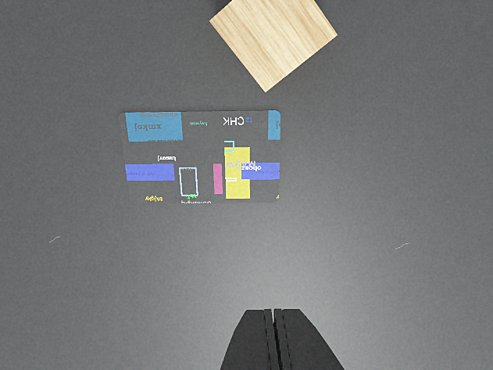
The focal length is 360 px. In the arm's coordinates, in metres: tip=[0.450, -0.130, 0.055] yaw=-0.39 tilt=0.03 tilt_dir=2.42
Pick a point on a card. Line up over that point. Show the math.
Card: at (201, 156)
Going straight down, the gripper lands at: (258, 177)
Error right in the image ≈ -0.031 m
Error up in the image ≈ 0.013 m
Image right, in the arm's axes = (cos(yaw), sin(yaw)) = (cos(-0.39), sin(-0.39)) = (0.925, -0.380)
Image up, in the arm's axes = (-sin(yaw), cos(yaw)) = (0.380, 0.925)
Move = error right × image right + error up × image up = -0.031 × (0.925, -0.380) + 0.013 × (0.380, 0.925) = (-0.024, 0.024) m
Target = tip + move = (0.450, -0.130) + (-0.024, 0.024) = (0.426, -0.106) m
Distance to move = √((-0.024)² + 0.024²) = 0.034 m
Lined up before the move (within 0.02 m)? 0.034 ≥ 0.02, so no
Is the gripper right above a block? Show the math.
Block: at (273, 25)
Going straight down, the gripper lands at: (258, 177)
Error right in the image ≈ 0.005 m
Error up in the image ≈ 0.081 m
Image right, in the arm's axes = (cos(yaw), sin(yaw)) = (cos(-0.39), sin(-0.39)) = (0.925, -0.380)
Image up, in the arm's axes = (-sin(yaw), cos(yaw)) = (0.380, 0.925)
Move = error right × image right + error up × image up = 0.005 × (0.925, -0.380) + 0.081 × (0.380, 0.925) = (0.035, 0.073) m
Target = tip + move = (0.450, -0.130) + (0.035, 0.073) = (0.485, -0.057) m
Distance to move = √(0.035² + 0.073²) = 0.081 m
Lined up (within 0.02 m)? 0.081 ≥ 0.02, so no
